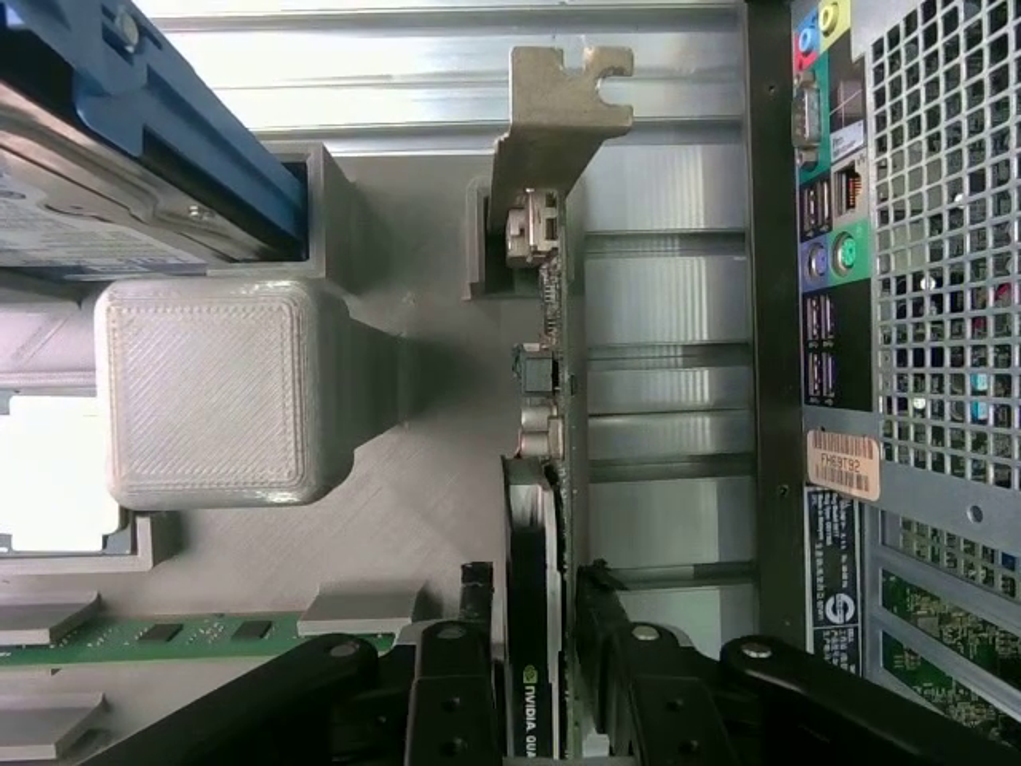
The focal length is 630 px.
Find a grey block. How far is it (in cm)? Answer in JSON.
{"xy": [198, 393], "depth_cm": 7.4}
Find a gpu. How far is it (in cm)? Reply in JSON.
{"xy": [540, 399], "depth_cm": 14.8}
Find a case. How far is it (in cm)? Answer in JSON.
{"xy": [940, 240], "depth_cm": 14.3}
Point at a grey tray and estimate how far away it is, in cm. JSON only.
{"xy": [401, 543], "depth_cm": 21.8}
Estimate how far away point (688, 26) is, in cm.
22.1
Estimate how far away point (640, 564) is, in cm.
22.7
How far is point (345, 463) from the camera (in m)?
0.085
